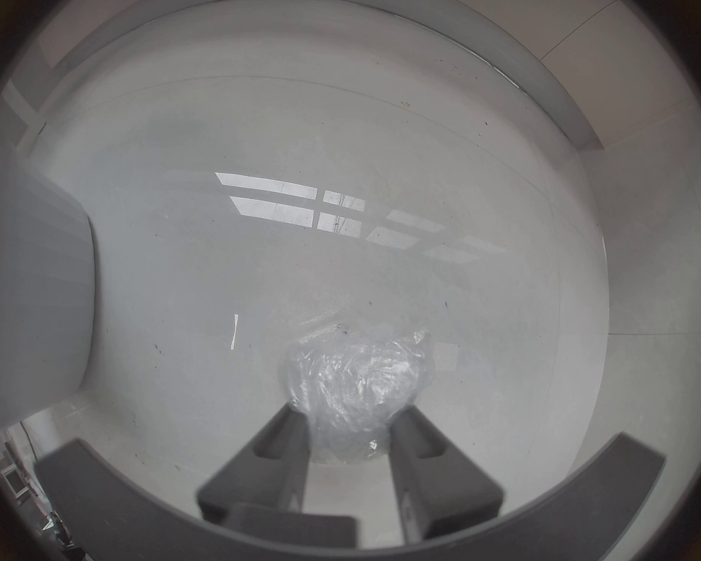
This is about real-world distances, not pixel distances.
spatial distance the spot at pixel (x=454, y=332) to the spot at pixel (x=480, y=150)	208 millimeters
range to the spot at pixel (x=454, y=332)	140 millimeters
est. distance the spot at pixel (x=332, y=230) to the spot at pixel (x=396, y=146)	99 millimeters
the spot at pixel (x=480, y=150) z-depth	180 millimeters
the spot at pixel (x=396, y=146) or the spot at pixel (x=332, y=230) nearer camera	the spot at pixel (x=332, y=230)
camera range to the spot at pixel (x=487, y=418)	142 millimeters
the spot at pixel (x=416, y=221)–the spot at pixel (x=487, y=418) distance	195 millimeters
